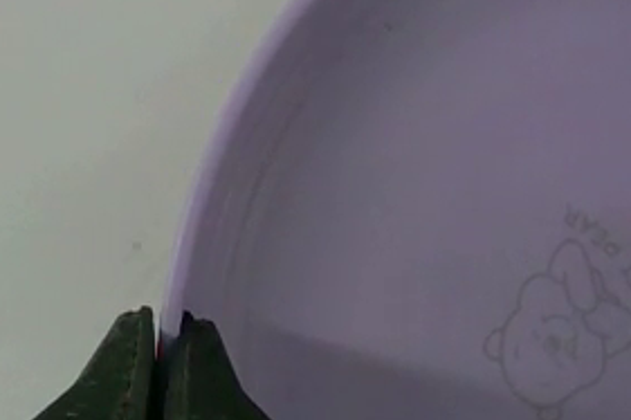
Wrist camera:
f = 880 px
Before I do anything, I need to know how wide the small bear drawing seen at column 567, row 326 is. (Unit: centimetres) Return JSON. -> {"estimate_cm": 2.8}
Give me the range from the camera to the small bear drawing seen at column 567, row 326. (Unit: centimetres) Return JSON. -> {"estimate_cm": 17.2}
distance the purple plate seen at column 560, row 187 and the small bear drawing seen at column 567, row 326
(Unit: centimetres) Return JSON. -> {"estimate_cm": 2.7}
